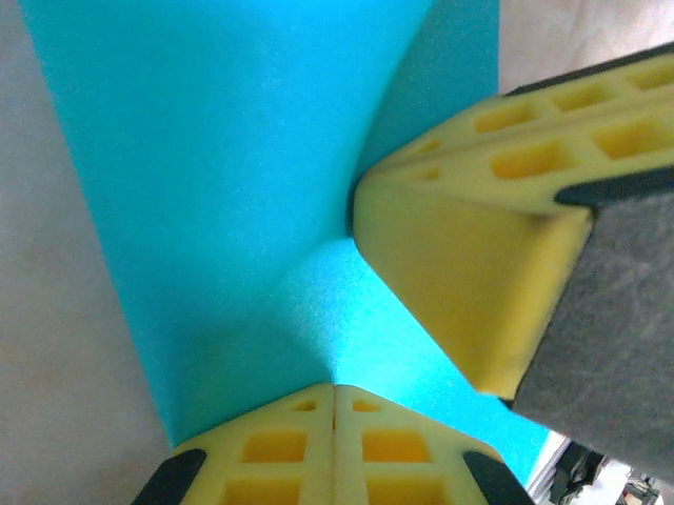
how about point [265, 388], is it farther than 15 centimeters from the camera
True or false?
false
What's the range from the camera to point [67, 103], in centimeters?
4.6
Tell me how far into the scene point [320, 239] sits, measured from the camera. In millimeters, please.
76
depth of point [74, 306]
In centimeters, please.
5.3
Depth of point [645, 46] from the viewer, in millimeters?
148
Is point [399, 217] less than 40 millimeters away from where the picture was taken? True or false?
false
